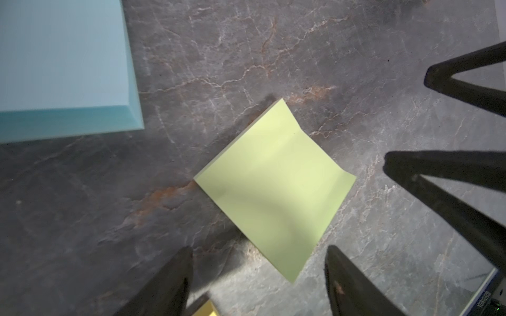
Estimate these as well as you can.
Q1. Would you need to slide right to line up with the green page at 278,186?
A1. yes

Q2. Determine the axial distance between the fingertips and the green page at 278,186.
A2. roughly 0.039m

